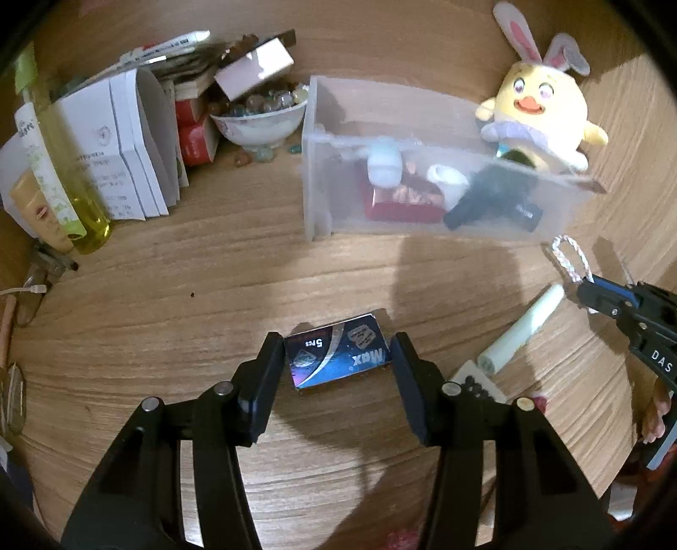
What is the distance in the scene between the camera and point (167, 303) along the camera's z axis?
14.1 cm

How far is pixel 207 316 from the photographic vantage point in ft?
0.46

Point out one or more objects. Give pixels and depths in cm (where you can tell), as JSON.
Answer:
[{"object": "yellow bottle", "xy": [63, 169]}, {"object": "small blue box", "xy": [337, 356], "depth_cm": 11.9}]

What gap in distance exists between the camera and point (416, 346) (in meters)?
0.14

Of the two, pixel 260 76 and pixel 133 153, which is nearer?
pixel 133 153

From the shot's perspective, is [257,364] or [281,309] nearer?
[257,364]

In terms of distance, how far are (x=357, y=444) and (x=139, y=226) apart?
0.771 feet

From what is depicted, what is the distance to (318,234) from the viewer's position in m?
0.18

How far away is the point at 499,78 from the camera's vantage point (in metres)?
0.27

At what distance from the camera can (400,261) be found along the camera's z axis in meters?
0.17

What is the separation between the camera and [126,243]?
6.59 inches

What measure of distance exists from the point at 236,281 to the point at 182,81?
18.2cm

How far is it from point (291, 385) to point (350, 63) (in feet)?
1.14

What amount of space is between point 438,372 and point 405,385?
14 mm

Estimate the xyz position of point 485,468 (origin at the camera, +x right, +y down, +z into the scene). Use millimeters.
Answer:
(79, 105, 93)

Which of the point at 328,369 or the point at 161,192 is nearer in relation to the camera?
the point at 328,369

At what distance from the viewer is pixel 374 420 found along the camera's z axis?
113 mm

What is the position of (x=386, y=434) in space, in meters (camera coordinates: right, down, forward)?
(0.024, 0.079, 0.109)
